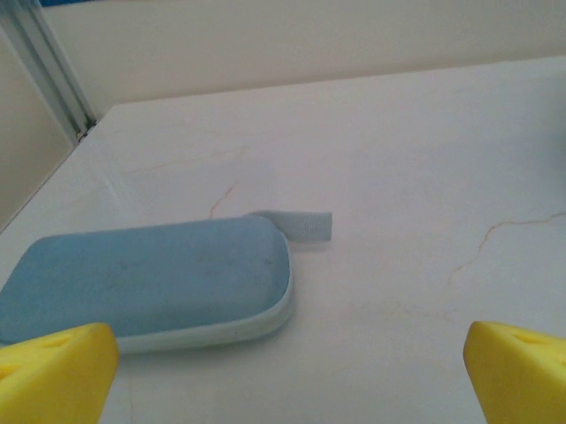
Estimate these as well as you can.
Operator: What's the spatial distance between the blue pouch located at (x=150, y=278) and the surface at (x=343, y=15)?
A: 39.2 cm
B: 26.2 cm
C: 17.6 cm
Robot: A
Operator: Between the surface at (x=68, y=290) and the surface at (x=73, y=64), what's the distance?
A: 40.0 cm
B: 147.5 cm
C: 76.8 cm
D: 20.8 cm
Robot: A
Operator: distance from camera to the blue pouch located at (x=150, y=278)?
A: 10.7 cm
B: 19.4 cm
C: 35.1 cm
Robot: B
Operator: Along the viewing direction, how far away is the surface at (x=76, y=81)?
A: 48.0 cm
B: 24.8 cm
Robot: A
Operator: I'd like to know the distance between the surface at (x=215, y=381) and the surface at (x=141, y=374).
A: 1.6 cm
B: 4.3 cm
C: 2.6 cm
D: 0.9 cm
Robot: B
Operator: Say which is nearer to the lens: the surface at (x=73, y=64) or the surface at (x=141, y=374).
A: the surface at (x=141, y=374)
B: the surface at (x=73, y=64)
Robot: A
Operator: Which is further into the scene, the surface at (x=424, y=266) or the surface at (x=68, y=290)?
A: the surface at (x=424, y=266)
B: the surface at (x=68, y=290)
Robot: A
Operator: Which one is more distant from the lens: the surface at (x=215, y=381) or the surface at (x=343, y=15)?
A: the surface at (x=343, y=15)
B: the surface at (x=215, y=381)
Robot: A
